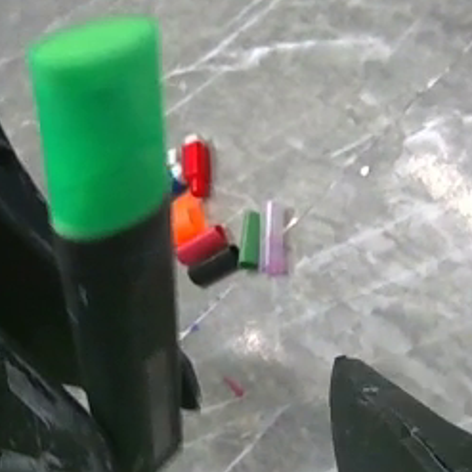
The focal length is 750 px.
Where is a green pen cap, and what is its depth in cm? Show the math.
Pixel: (94, 73)
Edges: (90, 23), (120, 231)
Size in the image = sqrt((120 - 90)^2 + (231 - 23)^2) = 210 px
True size ≈ 3.5 cm
Depth = focal length * true size / size in the image = 750 * 3.5 / 210 = 12.5 cm
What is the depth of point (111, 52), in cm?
11.8
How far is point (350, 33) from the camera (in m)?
0.423
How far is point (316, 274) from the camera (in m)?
0.384
